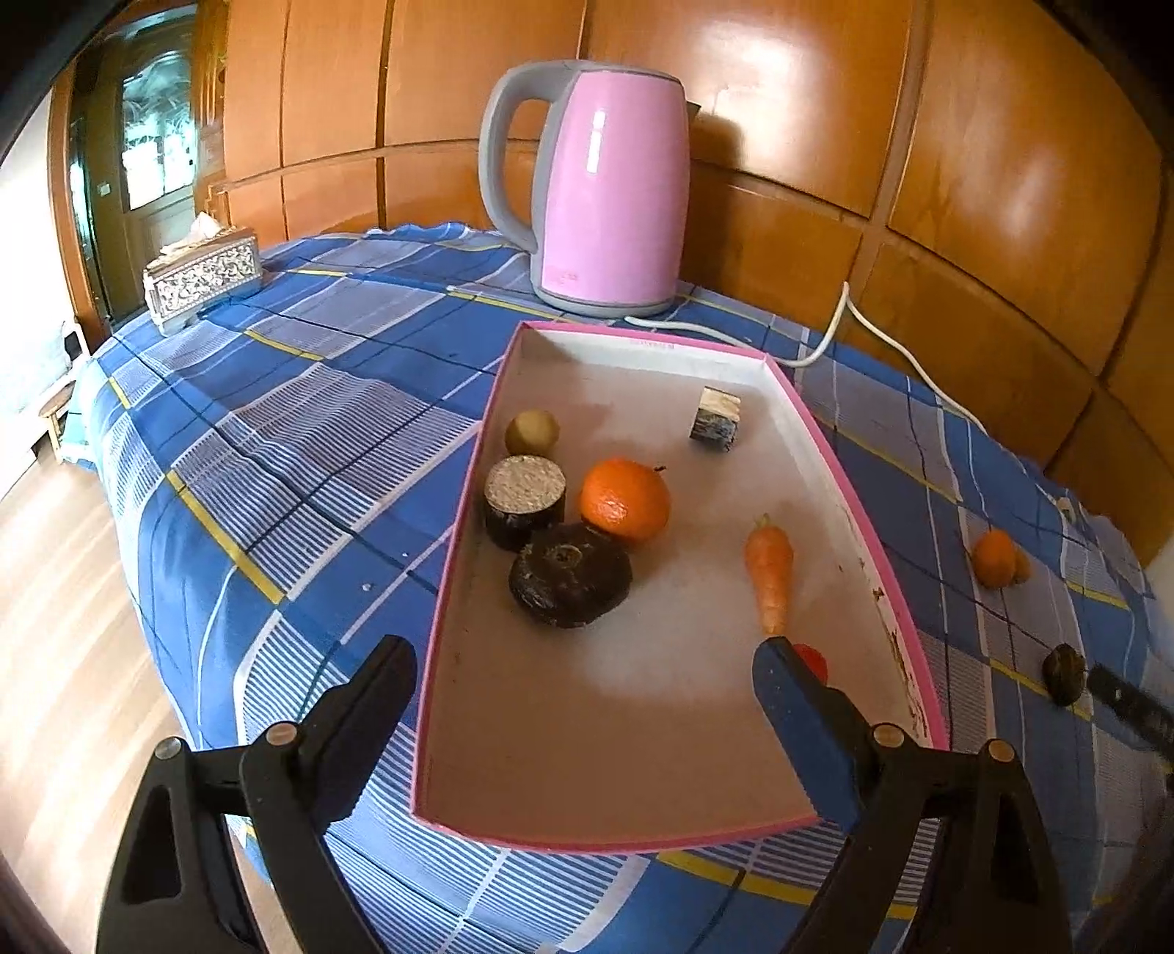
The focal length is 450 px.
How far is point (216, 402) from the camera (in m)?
0.253
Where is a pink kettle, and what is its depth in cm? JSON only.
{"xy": [605, 240], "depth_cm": 32.9}
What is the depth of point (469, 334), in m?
0.339
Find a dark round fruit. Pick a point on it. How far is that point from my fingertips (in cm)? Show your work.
Where the fingertips would meet: pixel (582, 629), depth ≈ 13.1 cm
Dark round fruit: pixel (572, 574), depth ≈ 15.9 cm
Ahead = object depth − fingertip depth = 15.9 − 13.1 = 2.8 cm
Right of the fingertips ≈ -0.3 cm
Down from the fingertips ≈ -1.2 cm
Distance = √(ahead² + right² + down²) = √(2.8² + (-0.3)² + (-1.2)²) = 3.1 cm
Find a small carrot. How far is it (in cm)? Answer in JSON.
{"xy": [768, 551], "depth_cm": 18.5}
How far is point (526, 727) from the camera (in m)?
0.141
